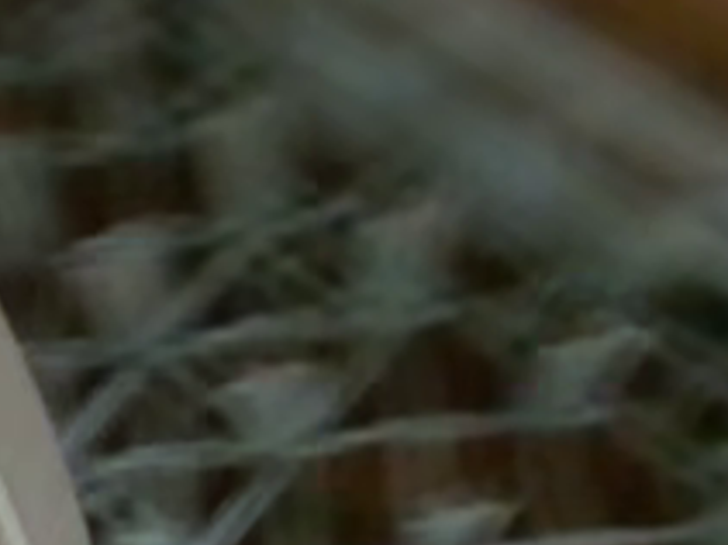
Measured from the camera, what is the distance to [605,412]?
0.35 m

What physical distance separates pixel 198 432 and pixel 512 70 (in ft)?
0.46

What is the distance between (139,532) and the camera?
33.8cm

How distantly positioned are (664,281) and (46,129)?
0.661 ft

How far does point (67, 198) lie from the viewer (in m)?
0.37

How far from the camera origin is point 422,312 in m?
0.36

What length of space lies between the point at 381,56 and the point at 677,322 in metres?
0.12

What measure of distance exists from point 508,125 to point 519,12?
31mm

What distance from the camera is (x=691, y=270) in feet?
1.09

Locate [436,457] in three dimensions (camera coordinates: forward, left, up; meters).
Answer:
(0.350, -0.020, -0.056)

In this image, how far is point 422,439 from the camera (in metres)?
0.35

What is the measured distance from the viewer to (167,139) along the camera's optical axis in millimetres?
378

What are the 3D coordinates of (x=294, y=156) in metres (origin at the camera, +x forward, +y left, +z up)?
(0.374, 0.024, 0.038)

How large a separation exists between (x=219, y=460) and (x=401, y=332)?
0.07 metres

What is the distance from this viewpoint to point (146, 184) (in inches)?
14.74

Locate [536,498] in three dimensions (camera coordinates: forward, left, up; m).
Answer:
(0.347, -0.048, -0.067)

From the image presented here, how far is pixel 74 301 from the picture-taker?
0.36 m

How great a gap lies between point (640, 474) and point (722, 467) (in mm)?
22
